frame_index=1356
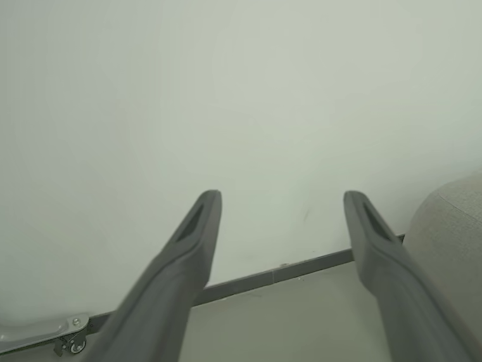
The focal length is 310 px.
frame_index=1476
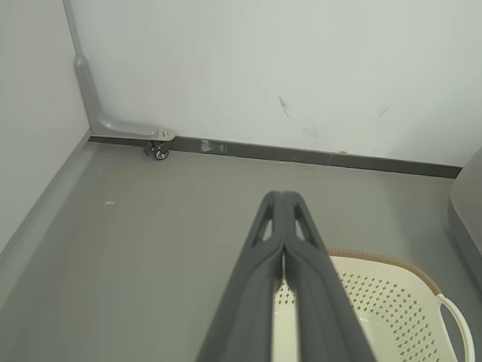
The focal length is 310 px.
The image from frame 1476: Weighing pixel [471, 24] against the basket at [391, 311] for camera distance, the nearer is the basket at [391, 311].
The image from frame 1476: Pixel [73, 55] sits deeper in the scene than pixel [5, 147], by 18.8 centimeters.
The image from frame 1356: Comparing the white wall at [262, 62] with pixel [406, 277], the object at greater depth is the white wall at [262, 62].
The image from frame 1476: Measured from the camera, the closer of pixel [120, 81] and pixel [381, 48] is pixel [381, 48].
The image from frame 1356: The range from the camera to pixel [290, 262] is 89.6 centimeters.
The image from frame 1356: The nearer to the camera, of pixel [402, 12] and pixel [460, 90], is pixel [402, 12].
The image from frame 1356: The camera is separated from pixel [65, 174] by 69.7 centimeters.
